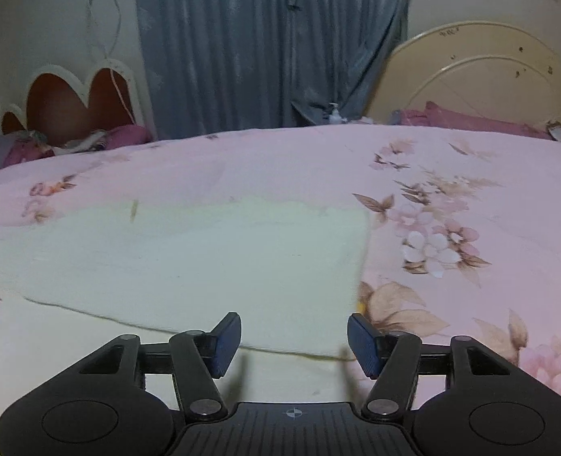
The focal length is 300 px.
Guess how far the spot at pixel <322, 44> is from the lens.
The camera is 1.261 meters from the spot at pixel <322, 44>.
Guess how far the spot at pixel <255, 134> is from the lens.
The camera is 0.500 meters from the spot at pixel <255, 134>.
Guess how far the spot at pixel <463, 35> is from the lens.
The camera is 1.100 meters from the spot at pixel <463, 35>.
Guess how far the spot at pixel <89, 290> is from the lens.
The camera is 0.245 meters from the spot at pixel <89, 290>.
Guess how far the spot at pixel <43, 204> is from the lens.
The camera is 0.383 meters from the spot at pixel <43, 204>.
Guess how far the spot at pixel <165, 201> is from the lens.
The camera is 0.359 meters from the spot at pixel <165, 201>.
